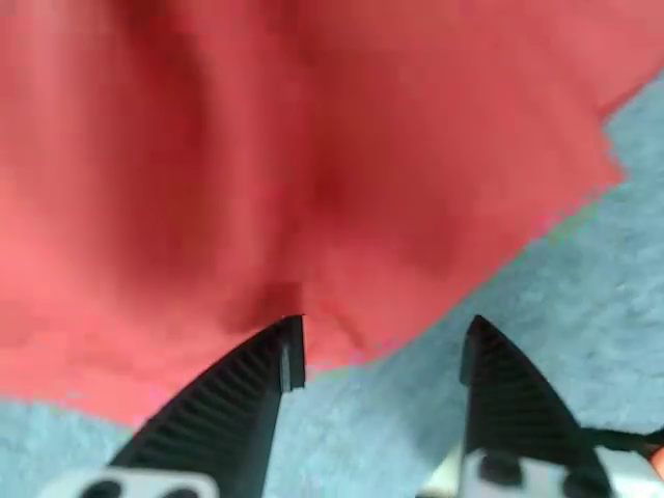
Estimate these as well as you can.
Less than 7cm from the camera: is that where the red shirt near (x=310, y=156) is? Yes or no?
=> No
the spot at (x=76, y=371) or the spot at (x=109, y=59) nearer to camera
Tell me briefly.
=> The spot at (x=109, y=59) is nearer.
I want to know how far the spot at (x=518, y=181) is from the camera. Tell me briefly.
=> About 14.8cm from the camera.
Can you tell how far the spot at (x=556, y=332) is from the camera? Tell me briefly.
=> 16.9cm, roughly.
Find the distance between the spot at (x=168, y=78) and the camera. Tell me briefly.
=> Roughly 12.7cm.
